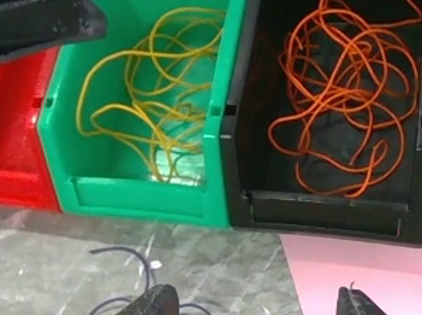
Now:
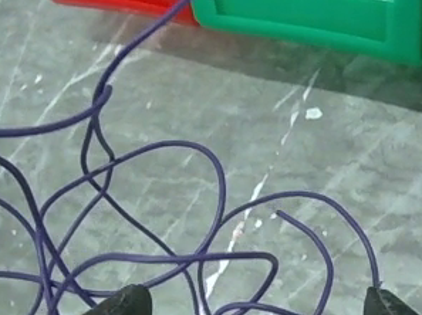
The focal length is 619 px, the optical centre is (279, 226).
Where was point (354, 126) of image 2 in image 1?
[186, 271]
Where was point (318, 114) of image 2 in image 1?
[159, 264]
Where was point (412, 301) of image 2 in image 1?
out of view
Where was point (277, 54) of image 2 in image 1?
[122, 225]
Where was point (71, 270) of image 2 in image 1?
out of view
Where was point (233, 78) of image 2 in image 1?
[90, 245]
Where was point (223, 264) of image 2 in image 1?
out of view
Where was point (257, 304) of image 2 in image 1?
out of view
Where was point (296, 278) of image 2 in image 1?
out of view
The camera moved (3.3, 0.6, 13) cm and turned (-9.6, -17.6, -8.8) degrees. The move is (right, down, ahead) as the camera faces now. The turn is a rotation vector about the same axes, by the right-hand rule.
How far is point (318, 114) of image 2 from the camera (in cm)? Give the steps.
Same point in image 1: (159, 264)
Lens distortion: small
Corrected for the turn = (159, 264) rotated by (9.6, 17.6, 8.8) degrees = (354, 156)
Disparity in y = 156 − 114 = 42 px
Pixels from centre = 156 − 226 = -70 px
Depth = (focal length × move down − pixels from centre × move ahead) / disparity = (619 × 0.6 − (-70) × 13) / 42 = (371.4 − (-910)) / 42 = 1281.4 / 42 = 30.5 cm
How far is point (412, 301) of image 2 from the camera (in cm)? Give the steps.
Same point in image 1: out of view, so can't triangulate
Depth ≈ 26.2 cm
